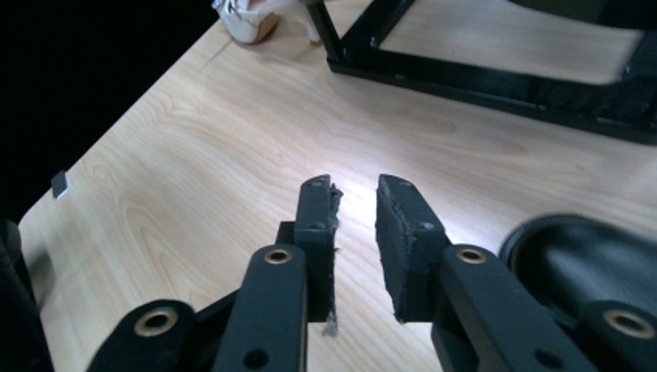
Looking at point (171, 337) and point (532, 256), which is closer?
point (171, 337)

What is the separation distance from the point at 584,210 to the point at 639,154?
0.047 meters

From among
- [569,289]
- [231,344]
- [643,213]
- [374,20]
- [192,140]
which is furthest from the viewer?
[192,140]

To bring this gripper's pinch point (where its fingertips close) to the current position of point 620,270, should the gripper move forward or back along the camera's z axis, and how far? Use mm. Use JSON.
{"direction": "forward", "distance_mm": 21}

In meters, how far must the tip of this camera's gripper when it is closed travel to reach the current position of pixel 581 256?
0.107

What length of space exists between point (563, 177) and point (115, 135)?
50.0cm

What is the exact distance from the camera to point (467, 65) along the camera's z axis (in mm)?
264

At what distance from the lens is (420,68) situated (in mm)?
281

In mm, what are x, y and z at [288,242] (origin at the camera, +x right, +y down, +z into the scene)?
(-10, 14, 84)

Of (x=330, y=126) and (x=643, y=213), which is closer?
(x=643, y=213)

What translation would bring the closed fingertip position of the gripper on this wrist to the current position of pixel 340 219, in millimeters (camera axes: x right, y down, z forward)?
(0, 18, 139)

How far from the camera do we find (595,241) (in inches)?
5.69

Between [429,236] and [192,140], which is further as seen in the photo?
[192,140]

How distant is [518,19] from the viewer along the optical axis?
28.2 centimetres

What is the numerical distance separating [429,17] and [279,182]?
0.707ft

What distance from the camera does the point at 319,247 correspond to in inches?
3.00

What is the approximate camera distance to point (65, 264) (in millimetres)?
353

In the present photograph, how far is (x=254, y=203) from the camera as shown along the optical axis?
0.956 feet

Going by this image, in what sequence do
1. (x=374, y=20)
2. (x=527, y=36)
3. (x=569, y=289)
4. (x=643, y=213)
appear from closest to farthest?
1. (x=569, y=289)
2. (x=643, y=213)
3. (x=527, y=36)
4. (x=374, y=20)

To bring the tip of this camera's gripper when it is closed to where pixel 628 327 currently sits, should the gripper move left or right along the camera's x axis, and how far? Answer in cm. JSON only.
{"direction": "right", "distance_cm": 4.0}

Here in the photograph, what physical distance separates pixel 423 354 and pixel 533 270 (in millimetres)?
77

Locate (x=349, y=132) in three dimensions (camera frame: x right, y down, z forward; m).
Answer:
(0.019, -0.046, 0.291)

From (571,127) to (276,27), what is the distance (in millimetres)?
351

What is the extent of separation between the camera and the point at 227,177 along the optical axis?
12.69 inches

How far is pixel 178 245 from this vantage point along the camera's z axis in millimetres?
302

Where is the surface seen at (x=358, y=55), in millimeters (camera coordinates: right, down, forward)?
(29, -124, 320)

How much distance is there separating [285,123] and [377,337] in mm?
211
